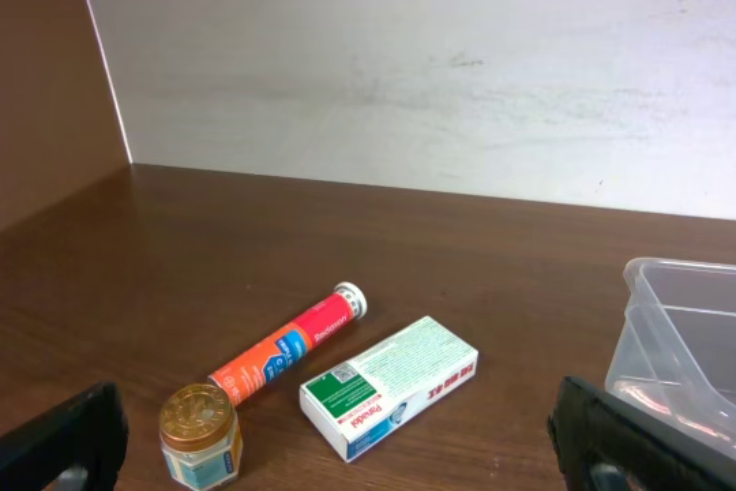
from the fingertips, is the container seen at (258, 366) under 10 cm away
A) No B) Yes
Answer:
A)
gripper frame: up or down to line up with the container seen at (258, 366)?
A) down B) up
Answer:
A)
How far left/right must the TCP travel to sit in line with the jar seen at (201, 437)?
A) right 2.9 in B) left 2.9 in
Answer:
B)
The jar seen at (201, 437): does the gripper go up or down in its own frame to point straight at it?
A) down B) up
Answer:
A)
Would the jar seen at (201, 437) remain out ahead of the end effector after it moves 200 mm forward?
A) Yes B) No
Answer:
B)
